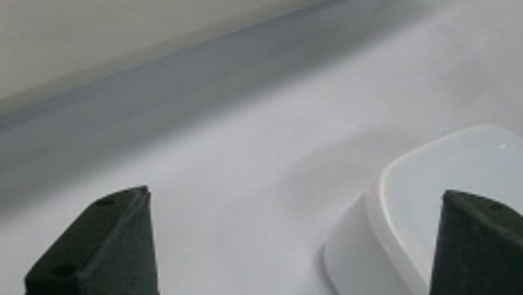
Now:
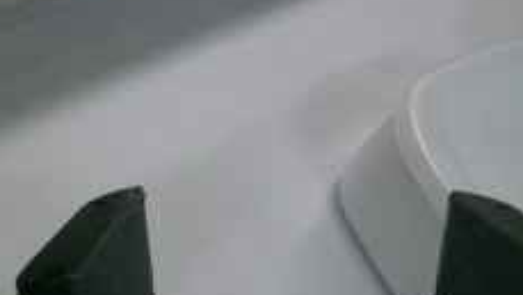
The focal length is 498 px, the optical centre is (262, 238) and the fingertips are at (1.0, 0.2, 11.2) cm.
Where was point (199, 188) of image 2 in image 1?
[198, 252]
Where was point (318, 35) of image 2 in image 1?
[304, 116]
